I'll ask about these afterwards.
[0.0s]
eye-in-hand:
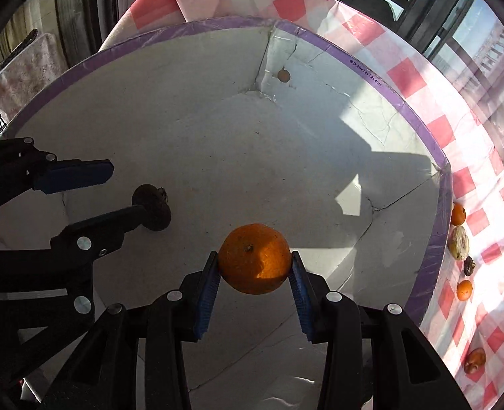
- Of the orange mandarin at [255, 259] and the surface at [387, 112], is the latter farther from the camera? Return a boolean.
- True
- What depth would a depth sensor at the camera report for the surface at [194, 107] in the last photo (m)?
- Approx. 0.224 m
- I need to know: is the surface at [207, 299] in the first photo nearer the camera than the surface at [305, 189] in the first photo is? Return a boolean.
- True
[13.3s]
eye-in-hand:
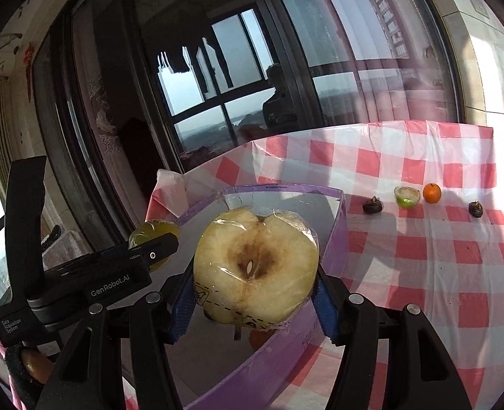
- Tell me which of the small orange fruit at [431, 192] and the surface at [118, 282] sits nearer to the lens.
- The surface at [118, 282]
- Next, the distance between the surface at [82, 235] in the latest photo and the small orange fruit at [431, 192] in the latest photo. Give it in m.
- Approx. 1.908 m
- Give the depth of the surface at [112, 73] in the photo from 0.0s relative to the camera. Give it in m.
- Approx. 0.118 m
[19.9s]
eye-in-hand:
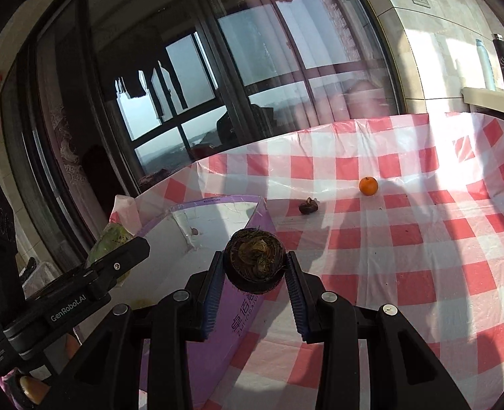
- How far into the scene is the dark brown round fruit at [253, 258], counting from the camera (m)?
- Approx. 0.110 m
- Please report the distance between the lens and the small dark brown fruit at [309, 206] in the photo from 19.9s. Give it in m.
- Approx. 0.436 m
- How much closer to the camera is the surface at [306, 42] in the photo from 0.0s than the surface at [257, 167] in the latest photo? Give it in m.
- 0.349 m
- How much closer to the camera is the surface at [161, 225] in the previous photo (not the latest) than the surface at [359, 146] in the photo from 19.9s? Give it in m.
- 0.219 m
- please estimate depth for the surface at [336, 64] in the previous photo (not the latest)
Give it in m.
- Approx. 0.484 m
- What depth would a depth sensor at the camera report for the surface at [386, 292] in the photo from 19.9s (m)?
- Approx. 0.207 m
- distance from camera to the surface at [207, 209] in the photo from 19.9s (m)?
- Approx. 0.400 m
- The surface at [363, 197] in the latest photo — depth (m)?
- Approx. 0.418 m
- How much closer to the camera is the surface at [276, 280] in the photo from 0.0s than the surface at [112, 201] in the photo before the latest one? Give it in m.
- 0.863 m
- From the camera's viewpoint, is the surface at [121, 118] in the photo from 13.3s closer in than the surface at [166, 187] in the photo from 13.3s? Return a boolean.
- False
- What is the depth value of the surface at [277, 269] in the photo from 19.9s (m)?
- Approx. 0.109 m
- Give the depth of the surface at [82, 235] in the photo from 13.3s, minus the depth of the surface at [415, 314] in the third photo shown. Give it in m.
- 1.014 m
